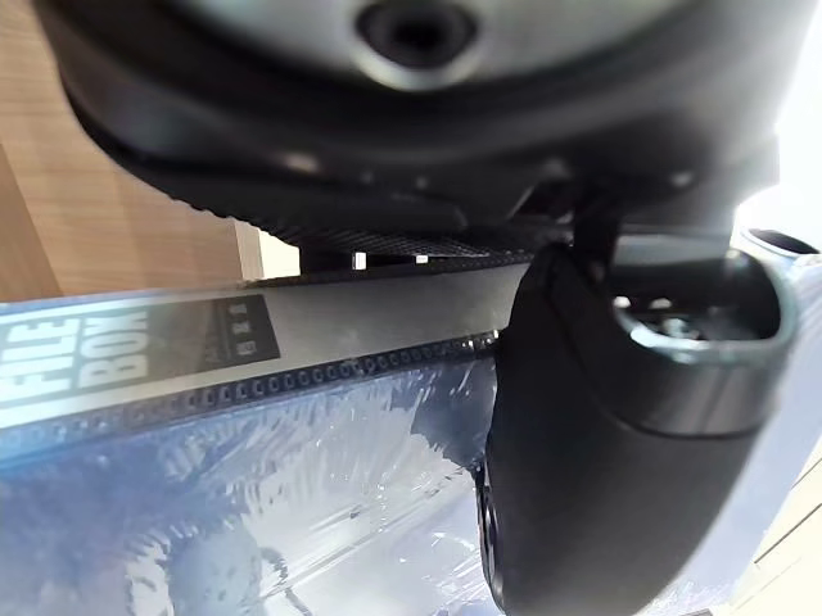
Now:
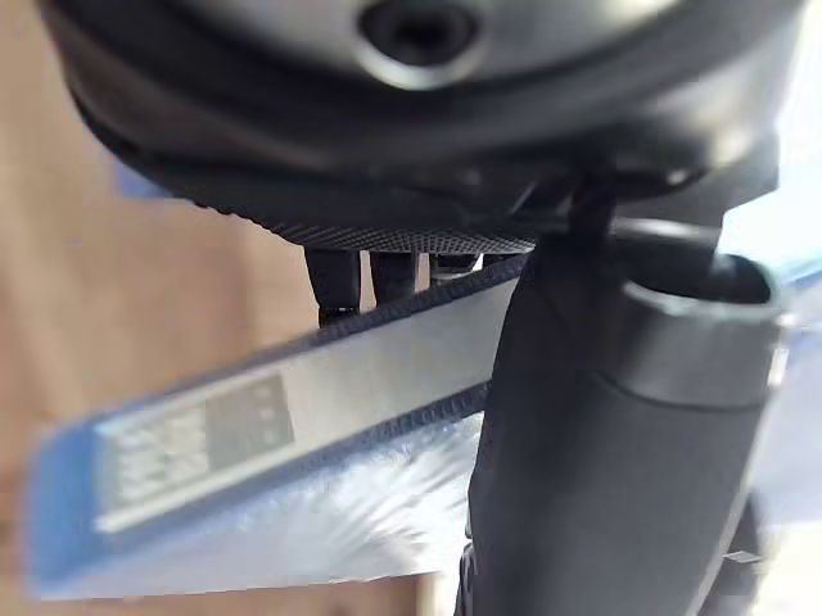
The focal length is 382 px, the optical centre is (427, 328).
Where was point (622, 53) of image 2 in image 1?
on the gripper
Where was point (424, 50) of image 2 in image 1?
on the gripper
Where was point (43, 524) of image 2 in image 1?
out of view
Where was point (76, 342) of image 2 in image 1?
out of view
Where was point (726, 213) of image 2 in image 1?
moved
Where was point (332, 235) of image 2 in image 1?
on the gripper
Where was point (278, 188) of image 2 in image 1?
on the gripper
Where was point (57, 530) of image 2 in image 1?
out of view
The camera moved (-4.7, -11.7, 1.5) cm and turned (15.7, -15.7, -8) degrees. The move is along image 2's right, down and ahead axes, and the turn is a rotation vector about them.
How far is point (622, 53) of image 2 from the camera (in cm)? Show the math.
In image 1: it moves with the camera, so can't triangulate
Depth by eye ≈ 3.8 cm
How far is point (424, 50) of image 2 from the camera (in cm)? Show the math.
In image 1: it moves with the camera, so can't triangulate
Depth by eye ≈ 4.0 cm
